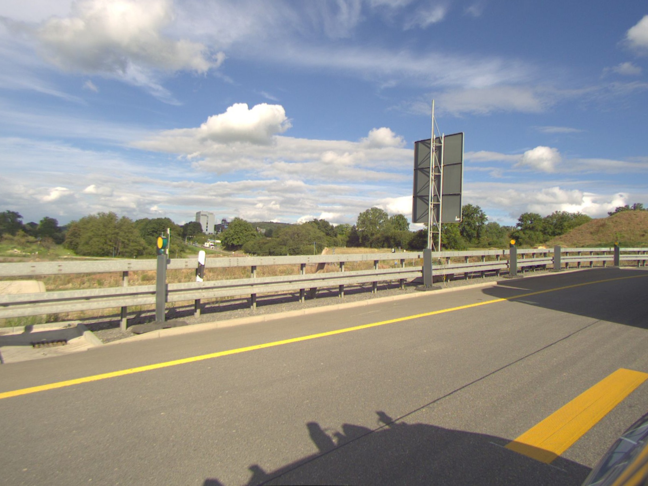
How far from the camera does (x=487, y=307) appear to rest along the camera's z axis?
9.23 meters

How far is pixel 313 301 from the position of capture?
9442mm

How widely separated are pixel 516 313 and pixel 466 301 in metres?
1.60

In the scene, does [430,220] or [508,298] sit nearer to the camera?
[508,298]

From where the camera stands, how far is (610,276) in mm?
17423

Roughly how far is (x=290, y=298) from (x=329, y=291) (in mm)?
1535

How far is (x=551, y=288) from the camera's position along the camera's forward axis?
1266cm

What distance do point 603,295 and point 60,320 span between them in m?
14.7

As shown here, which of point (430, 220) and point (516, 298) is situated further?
point (430, 220)

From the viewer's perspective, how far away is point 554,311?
344 inches

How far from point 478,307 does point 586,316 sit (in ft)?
6.60

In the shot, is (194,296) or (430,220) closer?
(194,296)

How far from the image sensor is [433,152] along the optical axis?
14260 mm

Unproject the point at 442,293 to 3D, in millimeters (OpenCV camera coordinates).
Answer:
(3349, 1380, 11572)

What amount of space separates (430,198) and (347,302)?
6695mm

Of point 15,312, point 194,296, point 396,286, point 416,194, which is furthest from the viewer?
point 416,194

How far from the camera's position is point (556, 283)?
566 inches

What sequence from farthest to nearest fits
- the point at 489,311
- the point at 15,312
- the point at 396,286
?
the point at 396,286 > the point at 489,311 > the point at 15,312

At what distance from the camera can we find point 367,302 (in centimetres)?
958

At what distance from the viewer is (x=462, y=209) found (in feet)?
45.7

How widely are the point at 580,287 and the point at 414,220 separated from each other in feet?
18.7

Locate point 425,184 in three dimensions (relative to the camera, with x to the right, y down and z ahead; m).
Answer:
(3.75, -2.08, 15.07)

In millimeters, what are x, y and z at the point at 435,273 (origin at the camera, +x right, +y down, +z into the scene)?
(3470, 935, 12732)
